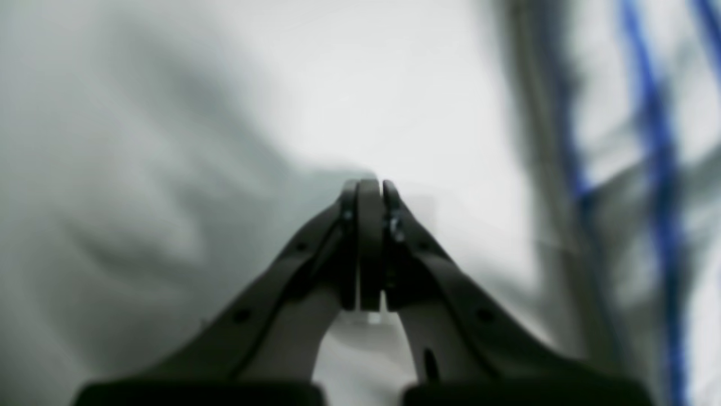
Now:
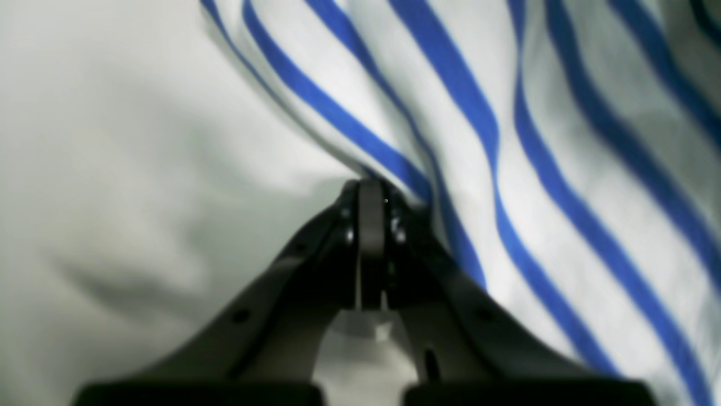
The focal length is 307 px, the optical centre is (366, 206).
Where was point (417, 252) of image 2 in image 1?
on the gripper
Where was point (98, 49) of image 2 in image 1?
out of view
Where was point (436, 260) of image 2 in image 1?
on the gripper
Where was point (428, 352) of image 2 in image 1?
on the gripper
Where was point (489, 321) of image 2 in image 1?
on the gripper
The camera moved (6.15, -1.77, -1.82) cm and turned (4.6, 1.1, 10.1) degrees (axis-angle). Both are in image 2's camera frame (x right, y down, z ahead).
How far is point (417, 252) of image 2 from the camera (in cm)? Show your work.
In image 1: it moves with the camera, so can't triangulate
Depth: about 8.3 cm
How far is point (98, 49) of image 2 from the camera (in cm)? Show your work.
In image 1: out of view, so can't triangulate
Depth: about 12.8 cm
